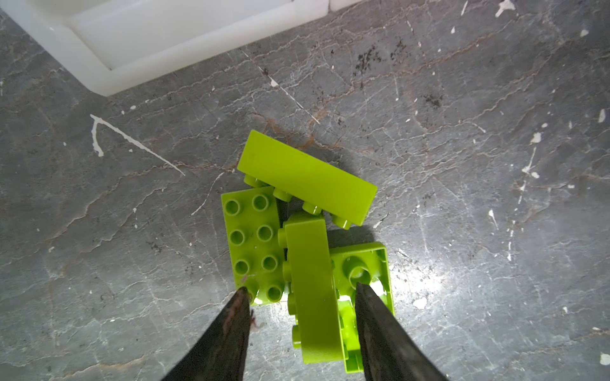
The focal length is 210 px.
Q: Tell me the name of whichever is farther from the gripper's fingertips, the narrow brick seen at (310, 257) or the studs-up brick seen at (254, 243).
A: the studs-up brick
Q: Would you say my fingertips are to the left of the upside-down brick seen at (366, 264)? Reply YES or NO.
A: YES
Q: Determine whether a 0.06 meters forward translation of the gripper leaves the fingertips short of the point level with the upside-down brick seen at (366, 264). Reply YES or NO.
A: NO
